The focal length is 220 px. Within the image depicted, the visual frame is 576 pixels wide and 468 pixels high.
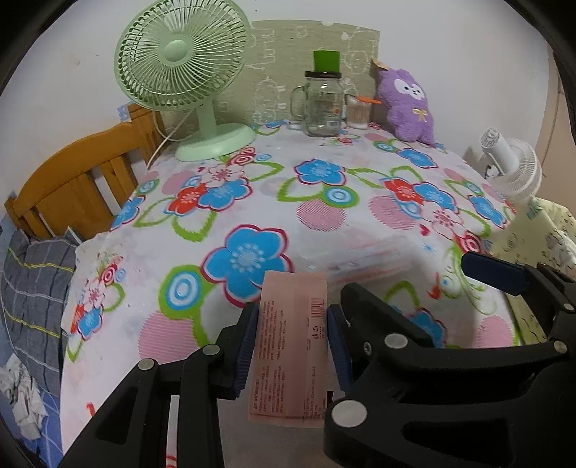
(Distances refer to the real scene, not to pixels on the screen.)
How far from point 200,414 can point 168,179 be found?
37.0 centimetres

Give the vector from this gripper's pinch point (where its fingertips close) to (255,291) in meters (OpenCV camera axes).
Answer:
(-0.028, -0.002, 0.047)

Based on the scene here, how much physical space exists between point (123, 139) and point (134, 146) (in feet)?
0.135

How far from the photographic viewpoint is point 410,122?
15.10 inches

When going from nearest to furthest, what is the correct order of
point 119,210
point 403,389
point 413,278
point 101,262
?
point 403,389 → point 413,278 → point 101,262 → point 119,210

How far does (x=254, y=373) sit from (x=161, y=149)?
0.548 meters

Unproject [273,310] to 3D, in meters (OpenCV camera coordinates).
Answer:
(-0.010, 0.033, 0.121)

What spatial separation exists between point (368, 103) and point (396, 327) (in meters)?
0.512

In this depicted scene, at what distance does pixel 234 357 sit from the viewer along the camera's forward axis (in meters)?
0.076

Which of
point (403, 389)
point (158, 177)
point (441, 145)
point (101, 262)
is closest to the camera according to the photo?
point (403, 389)

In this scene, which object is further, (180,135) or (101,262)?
(180,135)

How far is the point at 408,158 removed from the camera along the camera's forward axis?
13.65 inches

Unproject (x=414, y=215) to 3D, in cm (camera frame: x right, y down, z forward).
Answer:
(15.0, -4.4, 23.7)

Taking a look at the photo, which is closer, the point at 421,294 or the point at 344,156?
the point at 421,294

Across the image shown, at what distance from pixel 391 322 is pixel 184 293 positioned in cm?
16.9

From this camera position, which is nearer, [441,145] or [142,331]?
[142,331]

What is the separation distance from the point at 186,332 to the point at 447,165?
0.507 m

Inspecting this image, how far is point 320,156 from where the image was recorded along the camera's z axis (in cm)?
34.1

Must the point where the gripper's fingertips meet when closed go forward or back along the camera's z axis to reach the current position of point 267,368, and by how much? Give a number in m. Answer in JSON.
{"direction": "back", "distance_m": 0.030}

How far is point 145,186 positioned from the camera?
1.032 ft

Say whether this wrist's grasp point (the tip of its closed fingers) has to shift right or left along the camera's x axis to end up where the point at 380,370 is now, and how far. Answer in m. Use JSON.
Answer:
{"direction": "right", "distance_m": 0.026}

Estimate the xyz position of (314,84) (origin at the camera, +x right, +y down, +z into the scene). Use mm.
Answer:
(45, -313, 328)

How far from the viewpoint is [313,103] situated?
354 mm

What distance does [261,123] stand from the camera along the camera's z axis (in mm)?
491

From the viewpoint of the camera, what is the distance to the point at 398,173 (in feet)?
1.000

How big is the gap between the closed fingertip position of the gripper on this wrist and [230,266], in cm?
8.7

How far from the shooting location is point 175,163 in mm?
363
